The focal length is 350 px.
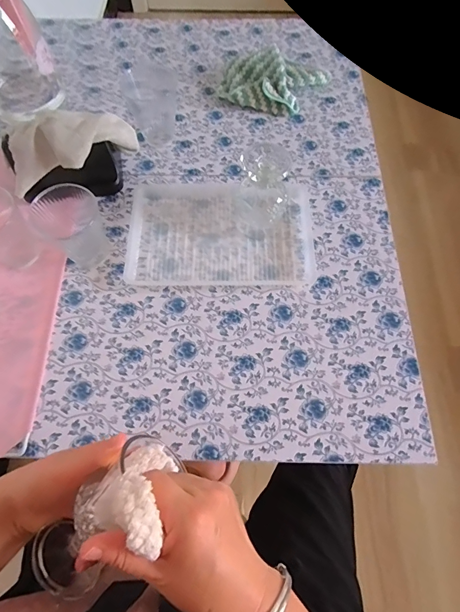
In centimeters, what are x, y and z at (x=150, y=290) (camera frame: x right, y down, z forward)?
(-10.3, -1.9, 45.6)

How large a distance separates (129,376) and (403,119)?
4.997 feet

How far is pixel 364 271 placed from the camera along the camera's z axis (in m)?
0.473

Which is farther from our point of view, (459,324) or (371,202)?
(459,324)

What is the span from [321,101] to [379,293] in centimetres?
36.5

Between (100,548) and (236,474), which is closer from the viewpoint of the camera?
(100,548)

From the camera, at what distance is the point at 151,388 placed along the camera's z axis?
407 millimetres

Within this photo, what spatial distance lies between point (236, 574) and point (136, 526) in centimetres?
7.1

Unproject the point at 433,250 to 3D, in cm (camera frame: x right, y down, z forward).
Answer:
(71.0, -19.3, 123.5)

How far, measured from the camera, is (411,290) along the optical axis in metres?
1.137

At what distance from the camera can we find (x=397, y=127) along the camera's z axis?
1408 millimetres

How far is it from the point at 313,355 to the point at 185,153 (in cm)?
37.0

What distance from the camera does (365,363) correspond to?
42.2cm

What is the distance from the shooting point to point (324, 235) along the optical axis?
1.620ft

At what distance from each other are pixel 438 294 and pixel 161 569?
1.182 m

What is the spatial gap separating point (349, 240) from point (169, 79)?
0.430 metres

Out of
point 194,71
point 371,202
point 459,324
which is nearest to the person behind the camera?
point 371,202

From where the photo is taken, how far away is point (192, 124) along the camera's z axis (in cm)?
57.9

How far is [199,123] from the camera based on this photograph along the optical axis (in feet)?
1.907

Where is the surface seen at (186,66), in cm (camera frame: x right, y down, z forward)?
(-7.8, -43.6, 64.2)

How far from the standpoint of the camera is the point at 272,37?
0.679 meters

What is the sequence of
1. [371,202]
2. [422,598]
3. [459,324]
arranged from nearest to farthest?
[371,202], [422,598], [459,324]

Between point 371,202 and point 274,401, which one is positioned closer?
point 274,401
